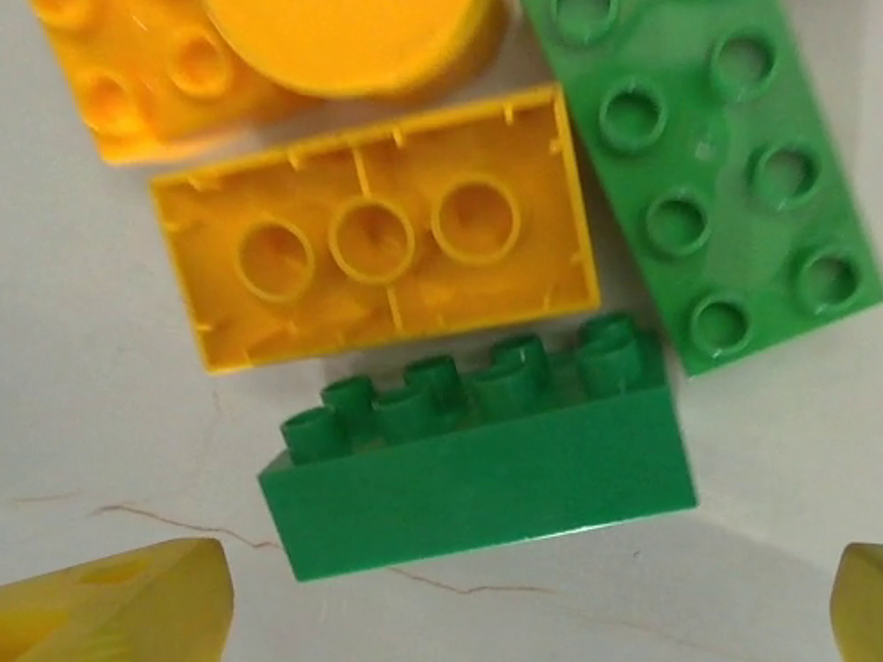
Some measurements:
If this picture were rotated 90 degrees clockwise, which of the small green studded plastic brick at (661, 24) or the green lego at (537, 445) would be further left?
A: the small green studded plastic brick
B: the green lego
B
If this image were split down the middle into two tiles, which tile would lack the small green studded plastic brick at (661, 24), left or right?
A: right
B: left
B
Sweeping upward from the bottom border of the picture, would the green lego at (537, 445) be reached after the small green studded plastic brick at (661, 24)?
A: no
B: yes
A
